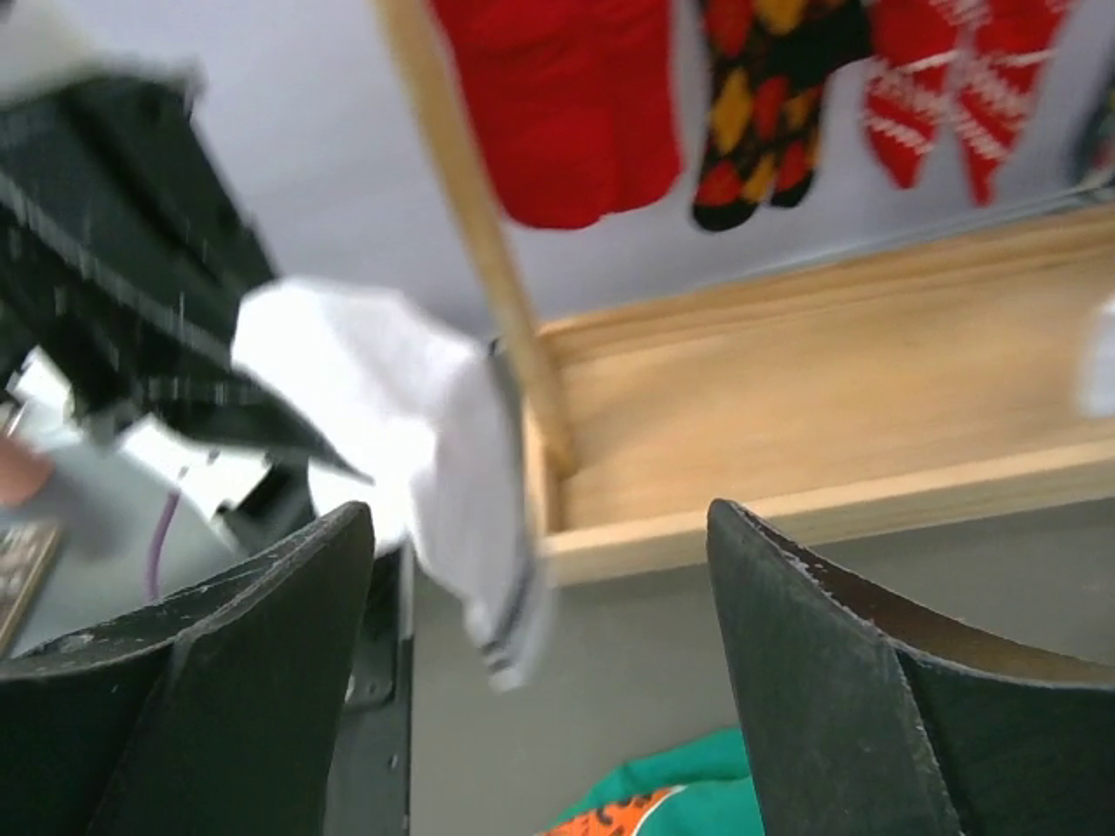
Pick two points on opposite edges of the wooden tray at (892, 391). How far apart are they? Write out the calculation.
Actual size ≈ 44.3 cm
Edges: (524, 453), (1083, 355)
Apparent size = sqrt((1083 - 524)^2 + (453 - 355)^2) = 568 px
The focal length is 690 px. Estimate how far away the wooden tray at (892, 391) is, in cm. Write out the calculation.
Distance = focal length * actual size / apparent size = 690 * 44.3 / 568 = 53.8 cm
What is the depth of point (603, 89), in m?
0.40
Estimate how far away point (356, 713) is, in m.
0.49
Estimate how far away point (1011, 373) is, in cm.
53.1
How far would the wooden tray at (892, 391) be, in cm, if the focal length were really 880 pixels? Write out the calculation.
Distance = focal length * actual size / apparent size = 880 * 44.3 / 568 = 68.6 cm
